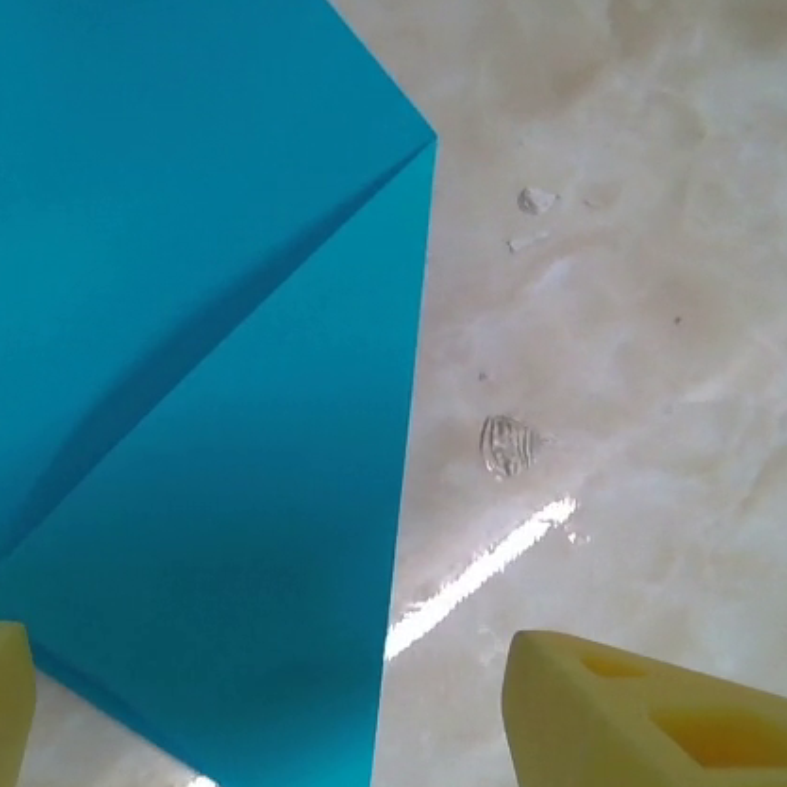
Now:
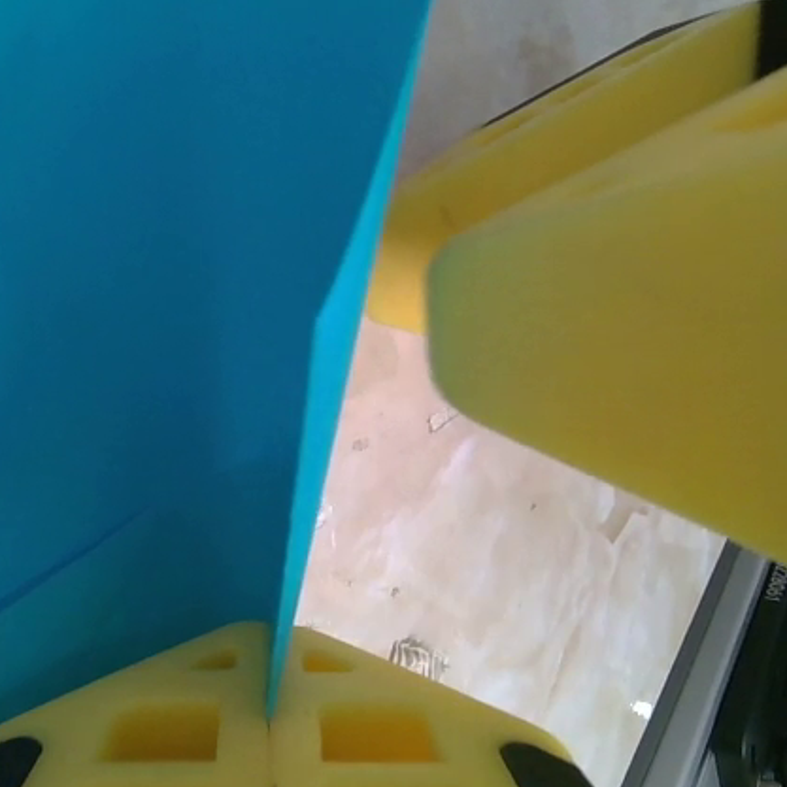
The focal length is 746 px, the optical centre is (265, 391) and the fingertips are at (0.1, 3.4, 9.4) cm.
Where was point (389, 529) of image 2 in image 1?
[472, 326]
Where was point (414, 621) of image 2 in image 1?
[510, 403]
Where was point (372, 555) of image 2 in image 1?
[452, 344]
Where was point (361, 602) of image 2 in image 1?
[440, 381]
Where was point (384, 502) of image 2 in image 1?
[463, 305]
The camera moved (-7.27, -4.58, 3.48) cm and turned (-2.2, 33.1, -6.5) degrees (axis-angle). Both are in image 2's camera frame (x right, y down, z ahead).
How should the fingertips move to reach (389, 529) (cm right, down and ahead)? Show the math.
Match in image 1: (472, 326)
Lens distortion: small
Without the rotation = (472, 326) rotated by (2.2, -33.1, 6.5) degrees = (37, 295)
Shift in x = 37 - 389 = -352 px
Pixels from centre = 37 - 265 = -228 px
Depth = (focal length * move right - pixels from centre * move ahead) / shift = (746 * (-7.27) - (-228) * 3.48) / (-352) = (-5423.42 - (-793.44)) / (-352) = -4629.98 / (-352) = 13.2 cm
Right of the camera = (x - centre x) * depth / focal length = (389 - 265) * 13.2 / 746 = 2.2 cm
Down from the camera = (y - centre y) * depth / focal length = (529 - 391) * 13.2 / 746 = 2.4 cm
Offset = (right, down, depth) - fingertips = (2.2, 2.4, 13.2) - (0.1, 3.4, 9.4) = (2.1, -1.0, 3.8) cm
If I closed now, would that point be between the fingertips? no
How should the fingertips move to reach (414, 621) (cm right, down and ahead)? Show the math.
Match in image 1: (510, 403)
Lens distortion: small
Without the rotation = (510, 403) rotated by (2.2, -33.1, 6.5) degrees = (66, 376)
Shift in x = 66 - 414 = -348 px
Pixels from centre = 66 - 265 = -199 px
Depth = (focal length * move right - pixels from centre * move ahead) / shift = (746 * (-7.27) - (-199) * 3.48) / (-348) = (-5423.42 - (-692.52)) / (-348) = -4730.9 / (-348) = 13.6 cm
Right of the camera = (x - centre x) * depth / focal length = (414 - 265) * 13.6 / 746 = 2.7 cm
Down from the camera = (y - centre y) * depth / focal length = (621 - 391) * 13.6 / 746 = 4.2 cm
Offset = (right, down, depth) - fingertips = (2.7, 4.2, 13.6) - (0.1, 3.4, 9.4) = (2.6, 0.8, 4.2) cm
If I closed now, would that point be between the fingertips? no
